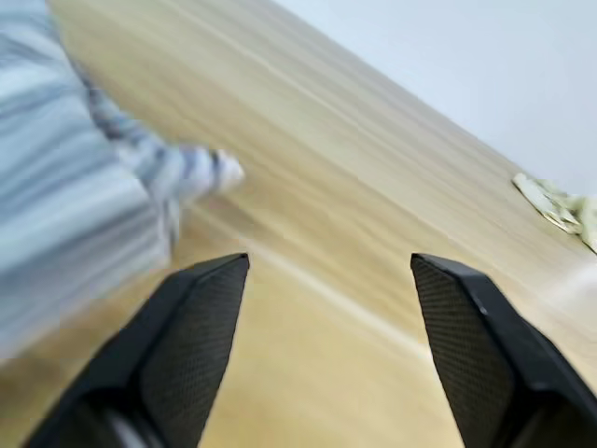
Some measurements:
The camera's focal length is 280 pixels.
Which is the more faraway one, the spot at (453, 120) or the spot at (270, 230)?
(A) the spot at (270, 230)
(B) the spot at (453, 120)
B
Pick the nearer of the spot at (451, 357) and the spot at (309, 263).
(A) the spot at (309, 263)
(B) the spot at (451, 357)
B
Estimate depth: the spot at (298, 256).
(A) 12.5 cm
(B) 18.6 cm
B
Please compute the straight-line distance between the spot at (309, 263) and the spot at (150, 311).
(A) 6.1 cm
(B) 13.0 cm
B
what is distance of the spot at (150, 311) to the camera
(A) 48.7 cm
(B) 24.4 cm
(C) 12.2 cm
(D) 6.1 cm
D
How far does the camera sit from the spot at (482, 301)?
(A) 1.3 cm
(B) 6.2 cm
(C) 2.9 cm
B
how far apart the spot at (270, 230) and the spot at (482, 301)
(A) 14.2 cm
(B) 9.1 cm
A
